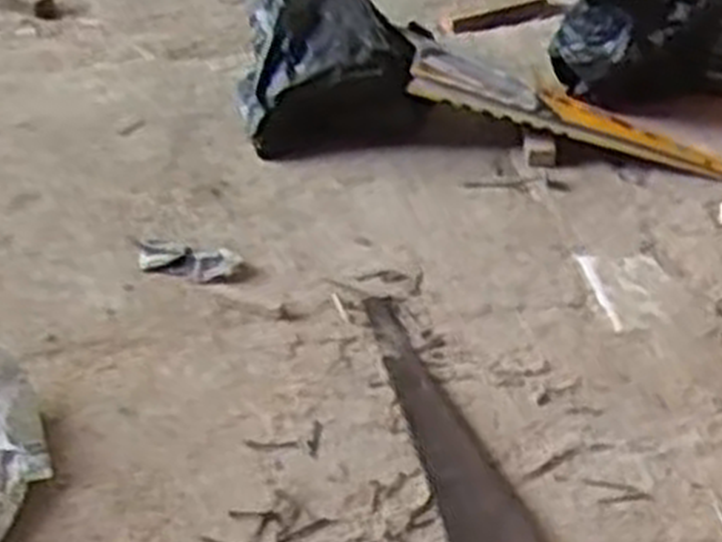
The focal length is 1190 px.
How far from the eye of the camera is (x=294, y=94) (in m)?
1.10

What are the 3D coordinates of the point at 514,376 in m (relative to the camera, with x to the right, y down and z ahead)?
(0.116, 0.079, 0.885)

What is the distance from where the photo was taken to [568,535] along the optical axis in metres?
0.77

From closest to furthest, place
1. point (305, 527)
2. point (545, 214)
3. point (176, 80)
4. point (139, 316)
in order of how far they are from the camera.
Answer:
point (305, 527) < point (139, 316) < point (545, 214) < point (176, 80)

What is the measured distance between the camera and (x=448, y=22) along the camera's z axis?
140.0 cm

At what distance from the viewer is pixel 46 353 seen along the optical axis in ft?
2.98

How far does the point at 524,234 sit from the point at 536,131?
0.423 ft

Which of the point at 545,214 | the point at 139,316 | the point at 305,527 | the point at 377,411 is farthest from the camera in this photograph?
the point at 545,214

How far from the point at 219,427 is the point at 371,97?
1.244 ft

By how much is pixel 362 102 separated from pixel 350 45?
62 millimetres

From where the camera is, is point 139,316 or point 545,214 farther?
point 545,214

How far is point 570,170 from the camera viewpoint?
1093 millimetres

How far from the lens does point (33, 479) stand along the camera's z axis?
0.79 meters

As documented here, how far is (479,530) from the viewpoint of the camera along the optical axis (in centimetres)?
76.8

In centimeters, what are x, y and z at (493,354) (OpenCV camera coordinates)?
(10.1, 6.4, 90.2)

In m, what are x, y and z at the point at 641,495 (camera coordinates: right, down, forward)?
(0.189, 0.151, 0.788)

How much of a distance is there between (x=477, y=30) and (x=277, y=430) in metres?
0.68

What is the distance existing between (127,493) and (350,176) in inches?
15.75

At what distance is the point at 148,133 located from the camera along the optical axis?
1129 millimetres

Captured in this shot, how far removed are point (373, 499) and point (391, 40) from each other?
1.632 ft

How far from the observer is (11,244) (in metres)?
1.00

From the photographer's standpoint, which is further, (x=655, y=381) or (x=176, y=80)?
(x=176, y=80)

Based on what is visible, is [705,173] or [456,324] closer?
[456,324]
